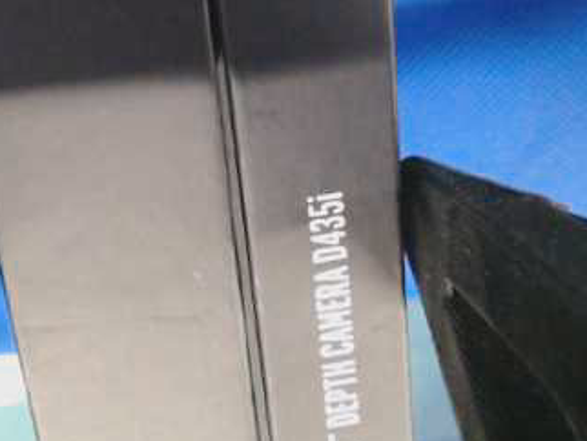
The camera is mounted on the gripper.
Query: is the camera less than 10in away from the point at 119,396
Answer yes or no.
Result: yes
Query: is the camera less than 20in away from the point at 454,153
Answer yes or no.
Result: yes
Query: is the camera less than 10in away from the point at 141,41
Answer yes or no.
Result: yes
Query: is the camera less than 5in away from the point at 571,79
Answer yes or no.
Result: no
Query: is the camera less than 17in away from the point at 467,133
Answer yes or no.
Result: yes
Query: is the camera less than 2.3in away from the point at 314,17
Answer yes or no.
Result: no
